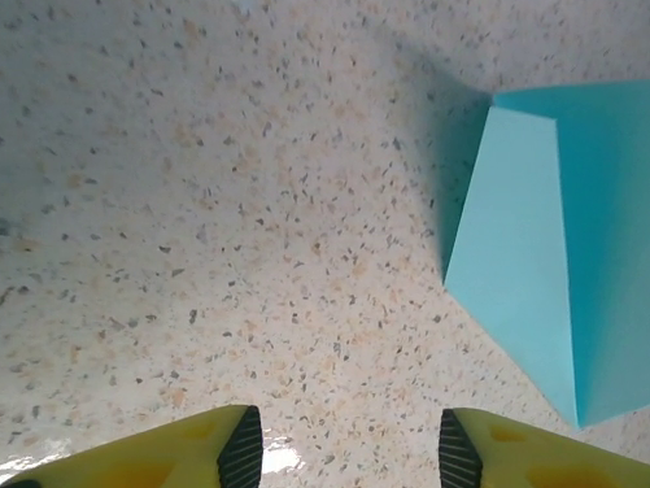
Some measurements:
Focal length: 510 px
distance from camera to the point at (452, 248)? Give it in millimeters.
The depth is 212 mm.
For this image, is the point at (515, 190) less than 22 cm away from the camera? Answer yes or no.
Yes
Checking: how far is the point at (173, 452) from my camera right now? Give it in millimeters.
Estimated at 73 mm.
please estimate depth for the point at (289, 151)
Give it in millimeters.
The depth is 167 mm.
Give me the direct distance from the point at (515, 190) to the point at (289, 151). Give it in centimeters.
approx 7.4 cm
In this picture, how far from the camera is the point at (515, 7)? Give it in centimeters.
The point at (515, 7) sits about 22.3 cm away.
